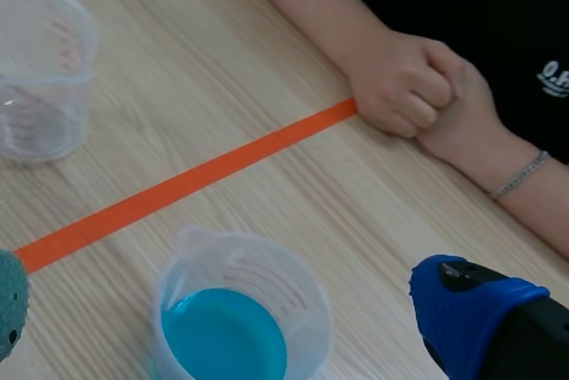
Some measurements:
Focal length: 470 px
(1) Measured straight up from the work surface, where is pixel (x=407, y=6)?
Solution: 5.4 centimetres
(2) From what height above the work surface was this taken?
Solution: 29.2 centimetres
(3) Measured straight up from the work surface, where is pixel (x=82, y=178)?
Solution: 0.0 centimetres
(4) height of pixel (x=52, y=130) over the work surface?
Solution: 4.2 centimetres
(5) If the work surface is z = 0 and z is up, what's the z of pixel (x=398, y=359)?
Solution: 0.0 centimetres
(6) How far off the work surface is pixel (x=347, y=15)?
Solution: 4.9 centimetres
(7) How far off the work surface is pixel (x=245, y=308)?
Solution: 3.1 centimetres
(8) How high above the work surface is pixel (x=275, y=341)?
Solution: 2.9 centimetres
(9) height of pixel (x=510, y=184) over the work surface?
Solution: 2.9 centimetres
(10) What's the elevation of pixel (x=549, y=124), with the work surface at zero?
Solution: 5.0 centimetres
